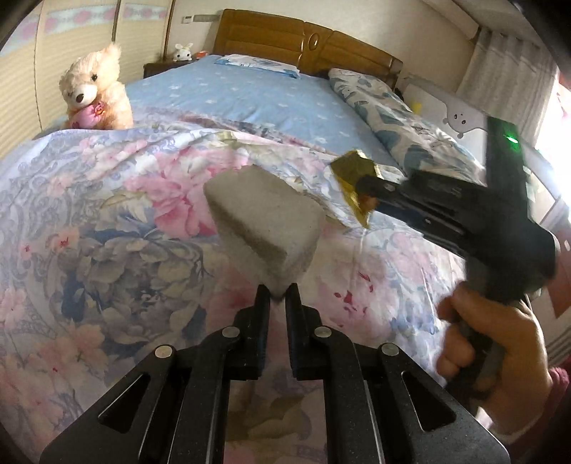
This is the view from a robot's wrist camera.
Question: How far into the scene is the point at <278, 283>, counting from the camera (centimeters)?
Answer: Around 10.0 centimeters.

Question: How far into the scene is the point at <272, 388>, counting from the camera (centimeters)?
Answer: Around 10.4 centimeters.

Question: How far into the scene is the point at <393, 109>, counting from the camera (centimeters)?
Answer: Around 101.3 centimeters.

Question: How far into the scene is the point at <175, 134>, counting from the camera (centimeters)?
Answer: Around 25.8 centimeters.

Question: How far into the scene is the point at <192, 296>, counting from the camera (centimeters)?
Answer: Around 13.2 centimeters.

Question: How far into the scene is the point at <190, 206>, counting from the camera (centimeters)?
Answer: Around 18.3 centimeters.

